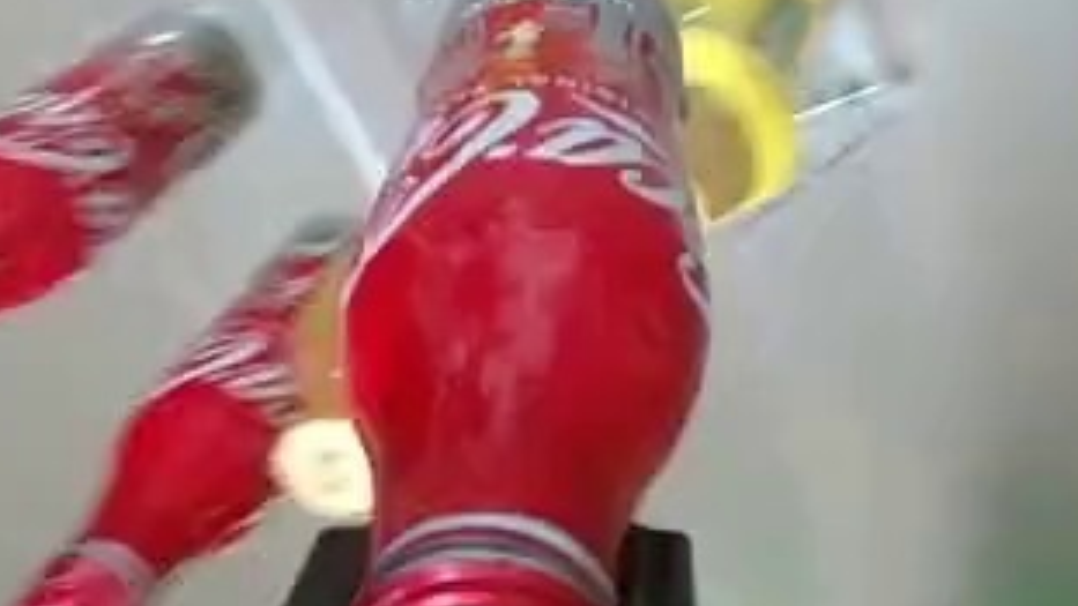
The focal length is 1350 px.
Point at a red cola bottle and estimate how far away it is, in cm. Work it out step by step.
Location: (528, 316)
Endpoints: (358, 410), (684, 421)
Apparent span = sqrt((684 - 358)^2 + (421 - 410)^2) = 326 px
True span ≈ 4.2 cm
Depth = focal length * true span / apparent span = 1350 * 4.2 / 326 = 17.4 cm
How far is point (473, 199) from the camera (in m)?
0.181
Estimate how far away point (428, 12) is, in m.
0.606
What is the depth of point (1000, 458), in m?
0.629
